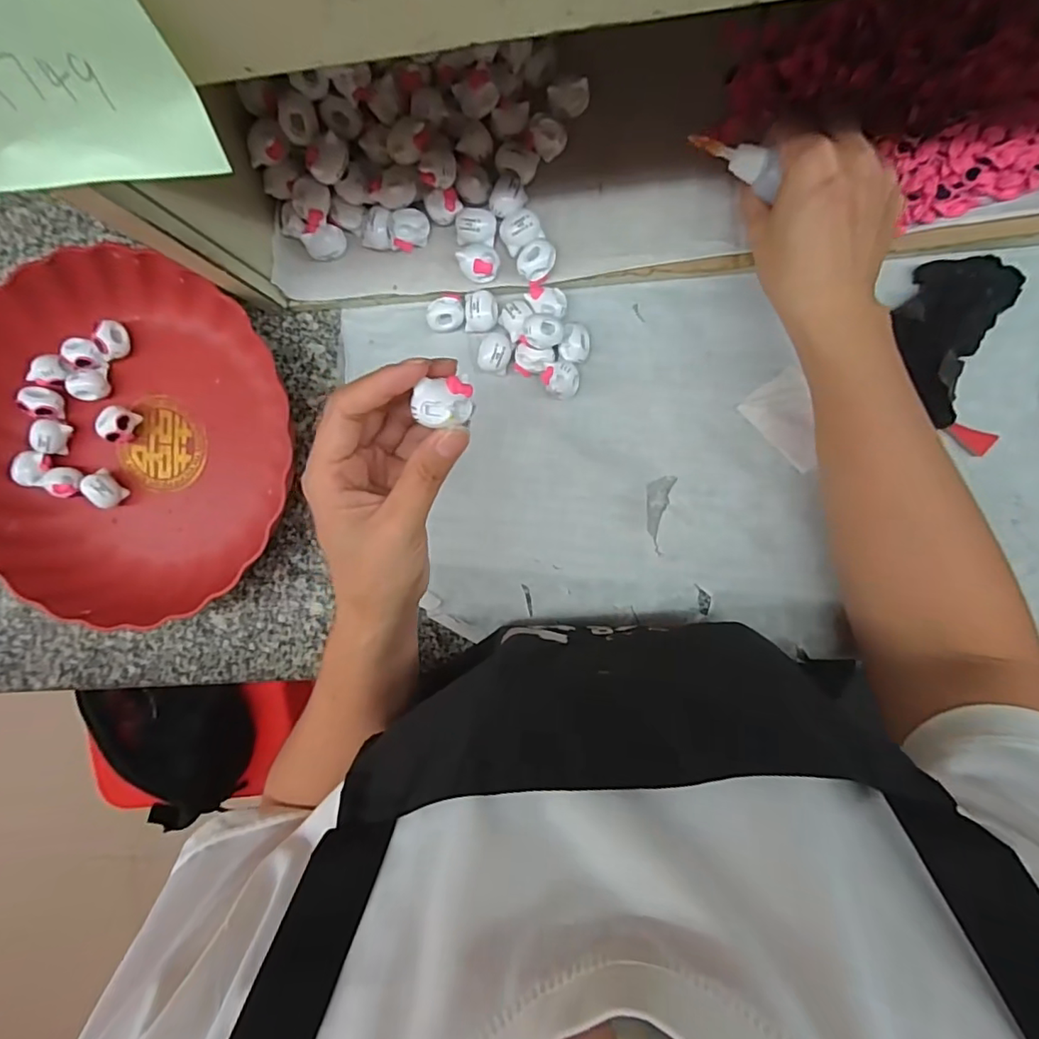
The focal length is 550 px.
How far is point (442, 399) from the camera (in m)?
0.227
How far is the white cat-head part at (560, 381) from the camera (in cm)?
36.0
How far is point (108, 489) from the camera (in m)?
0.391
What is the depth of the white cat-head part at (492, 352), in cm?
36.2
